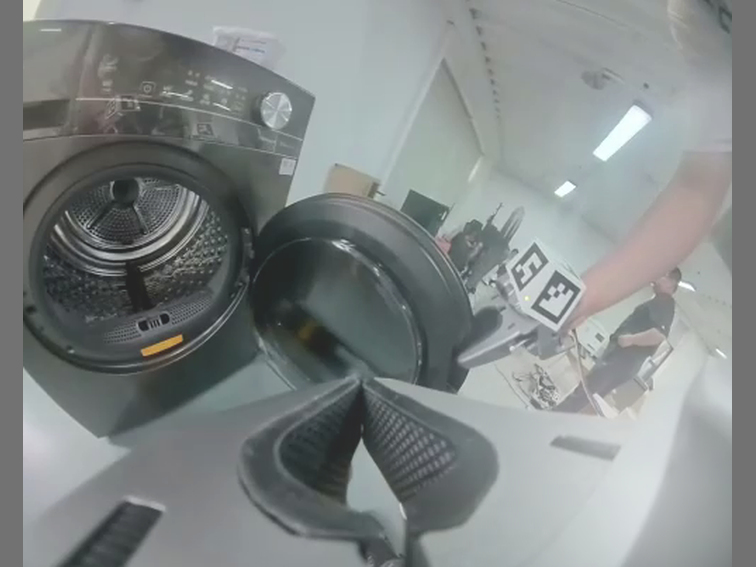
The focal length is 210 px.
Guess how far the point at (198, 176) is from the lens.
It's 24.6 centimetres away.

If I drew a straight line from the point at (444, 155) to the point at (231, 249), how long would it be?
Approximately 358.0 centimetres.

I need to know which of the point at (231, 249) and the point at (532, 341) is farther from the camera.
I'd go with the point at (231, 249).

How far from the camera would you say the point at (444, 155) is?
Its depth is about 303.3 centimetres.

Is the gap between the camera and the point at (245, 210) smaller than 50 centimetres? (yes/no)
yes

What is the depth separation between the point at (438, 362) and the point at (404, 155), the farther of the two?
By about 197.0 centimetres.

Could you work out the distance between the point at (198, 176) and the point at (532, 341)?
Close to 55.0 centimetres.

